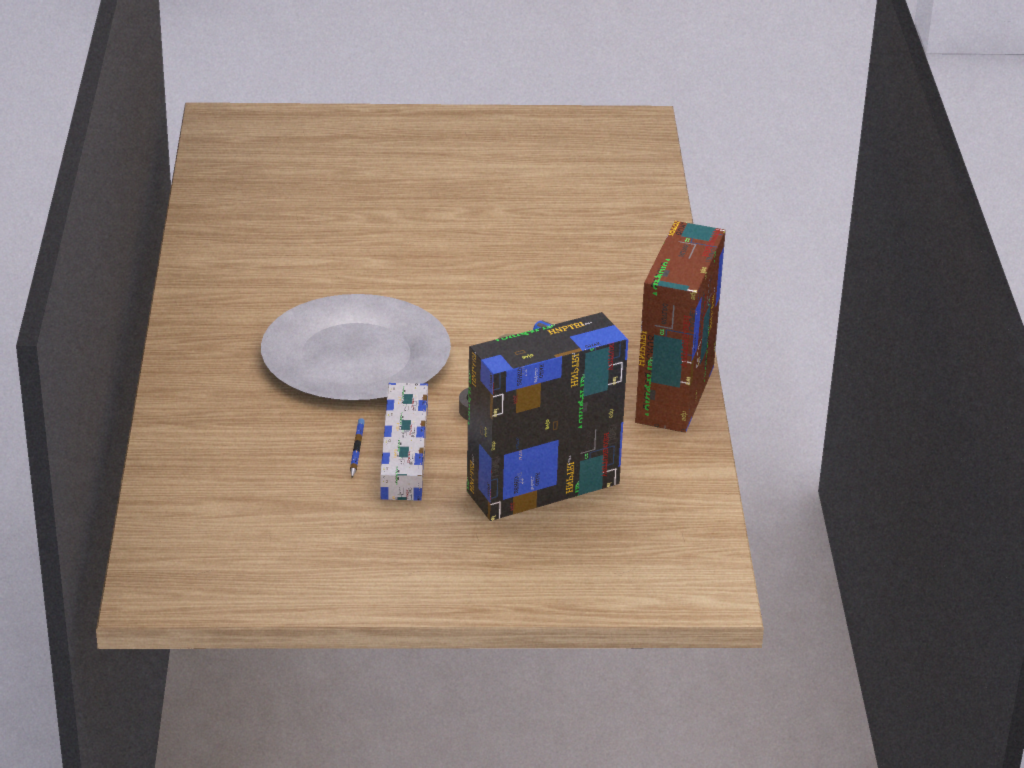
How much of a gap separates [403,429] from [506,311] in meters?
0.33

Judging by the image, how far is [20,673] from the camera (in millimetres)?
3587

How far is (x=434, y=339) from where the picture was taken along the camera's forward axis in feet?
9.94

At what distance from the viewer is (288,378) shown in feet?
9.68

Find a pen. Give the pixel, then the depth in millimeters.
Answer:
(357, 446), 2850 millimeters

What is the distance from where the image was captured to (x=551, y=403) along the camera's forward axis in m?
2.70

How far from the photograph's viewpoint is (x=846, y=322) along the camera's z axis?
3733 millimetres

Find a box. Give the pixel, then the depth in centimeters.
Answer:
(404, 442), 281.0 centimeters

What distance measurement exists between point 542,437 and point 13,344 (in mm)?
1818

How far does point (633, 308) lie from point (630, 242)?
161 mm

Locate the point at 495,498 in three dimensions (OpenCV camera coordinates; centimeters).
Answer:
(-1.8, 12.8, 273.6)

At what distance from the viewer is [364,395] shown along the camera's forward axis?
2924mm

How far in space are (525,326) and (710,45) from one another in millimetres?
2349

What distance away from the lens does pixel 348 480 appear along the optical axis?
2.81 metres

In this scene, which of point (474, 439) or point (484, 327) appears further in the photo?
point (484, 327)

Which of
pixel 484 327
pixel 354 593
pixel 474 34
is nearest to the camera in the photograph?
pixel 354 593

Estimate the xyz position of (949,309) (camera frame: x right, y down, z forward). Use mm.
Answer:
(537, -91, 3006)

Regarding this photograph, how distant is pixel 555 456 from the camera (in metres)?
2.74

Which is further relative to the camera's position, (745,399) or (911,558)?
(745,399)
